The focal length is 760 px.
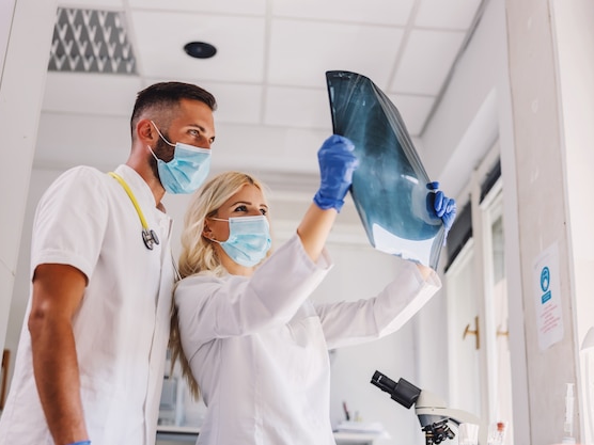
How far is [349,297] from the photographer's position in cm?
463

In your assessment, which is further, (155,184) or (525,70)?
(525,70)

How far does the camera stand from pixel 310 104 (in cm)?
429

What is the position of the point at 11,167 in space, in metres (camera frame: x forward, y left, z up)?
(2.07, 0.78, 0.15)

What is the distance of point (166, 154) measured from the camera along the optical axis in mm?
1856

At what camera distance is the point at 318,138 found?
15.0 feet

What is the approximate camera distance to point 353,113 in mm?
1538

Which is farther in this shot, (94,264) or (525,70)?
(525,70)

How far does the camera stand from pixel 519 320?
9.02 ft

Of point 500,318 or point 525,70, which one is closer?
point 525,70

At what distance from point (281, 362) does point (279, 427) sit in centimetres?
15

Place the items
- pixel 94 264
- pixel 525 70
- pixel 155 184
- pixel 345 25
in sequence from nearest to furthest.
pixel 94 264 → pixel 155 184 → pixel 525 70 → pixel 345 25

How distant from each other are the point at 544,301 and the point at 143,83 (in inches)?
102

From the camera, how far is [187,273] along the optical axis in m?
1.94

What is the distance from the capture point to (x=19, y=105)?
2139 millimetres

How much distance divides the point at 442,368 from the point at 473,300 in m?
0.44

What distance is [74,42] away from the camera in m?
3.86

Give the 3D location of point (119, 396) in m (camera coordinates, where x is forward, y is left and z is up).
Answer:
(1.53, 0.36, -0.35)

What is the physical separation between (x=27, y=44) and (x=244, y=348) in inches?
44.6

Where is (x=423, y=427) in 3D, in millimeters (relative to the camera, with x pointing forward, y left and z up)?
(1812, -301, -488)

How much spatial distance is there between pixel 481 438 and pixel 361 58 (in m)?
2.37

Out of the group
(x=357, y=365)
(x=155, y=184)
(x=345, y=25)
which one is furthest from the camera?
(x=357, y=365)

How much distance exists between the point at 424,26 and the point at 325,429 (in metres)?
2.36
